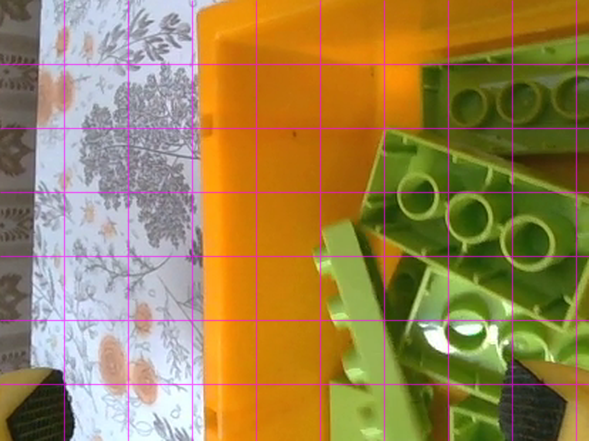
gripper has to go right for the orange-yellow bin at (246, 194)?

nope

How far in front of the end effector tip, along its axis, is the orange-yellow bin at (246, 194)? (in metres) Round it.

0.08 m

